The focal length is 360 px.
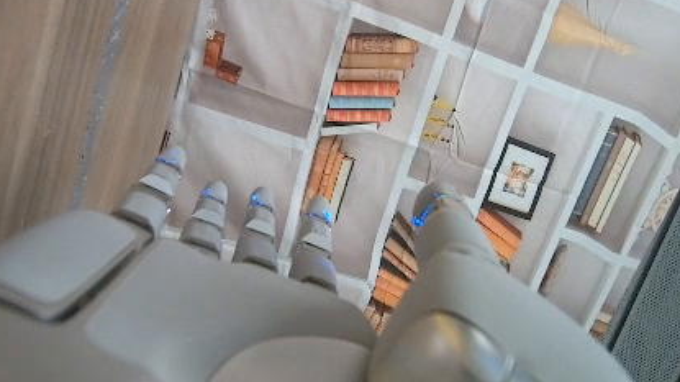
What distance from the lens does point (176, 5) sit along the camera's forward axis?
1.185ft

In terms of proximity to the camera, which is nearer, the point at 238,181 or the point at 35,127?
the point at 35,127

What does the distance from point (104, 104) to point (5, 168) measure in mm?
110

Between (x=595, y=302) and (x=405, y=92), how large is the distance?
1.734ft

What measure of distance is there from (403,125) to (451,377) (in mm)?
551

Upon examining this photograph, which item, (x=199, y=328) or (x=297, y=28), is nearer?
(x=199, y=328)

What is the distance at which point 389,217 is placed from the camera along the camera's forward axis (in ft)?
2.037

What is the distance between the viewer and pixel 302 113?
0.541 meters

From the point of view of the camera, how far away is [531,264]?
2.345ft

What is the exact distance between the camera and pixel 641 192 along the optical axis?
72.8 cm

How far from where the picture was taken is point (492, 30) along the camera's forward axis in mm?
583

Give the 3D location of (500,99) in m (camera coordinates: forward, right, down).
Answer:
(0.615, 0.241, -0.133)

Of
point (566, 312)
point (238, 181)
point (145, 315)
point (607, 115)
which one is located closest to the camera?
point (145, 315)

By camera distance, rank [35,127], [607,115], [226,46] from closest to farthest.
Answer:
[35,127]
[226,46]
[607,115]

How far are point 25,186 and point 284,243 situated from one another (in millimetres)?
421

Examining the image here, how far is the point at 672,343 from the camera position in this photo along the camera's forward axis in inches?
52.34

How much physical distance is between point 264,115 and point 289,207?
13.8 centimetres

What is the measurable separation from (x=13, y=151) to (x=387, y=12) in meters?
0.494

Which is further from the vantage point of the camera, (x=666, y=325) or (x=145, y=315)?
(x=666, y=325)

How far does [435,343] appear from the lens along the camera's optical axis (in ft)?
0.181

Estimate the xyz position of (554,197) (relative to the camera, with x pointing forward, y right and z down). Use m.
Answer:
(0.688, 0.351, 0.009)

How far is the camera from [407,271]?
0.656 m

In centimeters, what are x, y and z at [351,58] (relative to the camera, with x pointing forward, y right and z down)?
(54.1, 1.2, -18.1)
